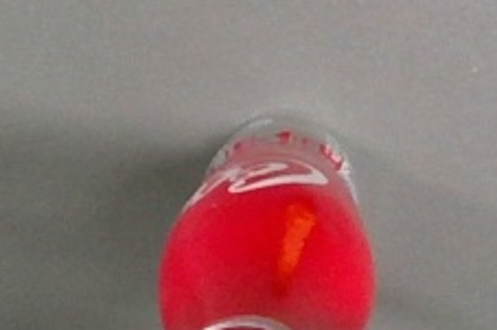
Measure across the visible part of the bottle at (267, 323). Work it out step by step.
Physical span ≈ 4.3 cm
Edge pixels: (162, 318), (363, 328)
Apparent span = sqrt((363 - 162)^2 + (328 - 318)^2) = 201 px
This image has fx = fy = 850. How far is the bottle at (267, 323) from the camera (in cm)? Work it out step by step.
Distance from the camera = focal length * physical span / apparent span = 850 * 4.3 / 201 = 18.2 cm
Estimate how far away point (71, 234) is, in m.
0.306
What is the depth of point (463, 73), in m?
0.298
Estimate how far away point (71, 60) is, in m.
0.296
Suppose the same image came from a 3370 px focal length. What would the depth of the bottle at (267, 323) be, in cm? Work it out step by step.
Distance from the camera = focal length * physical span / apparent span = 3370 * 4.3 / 201 = 72.1 cm
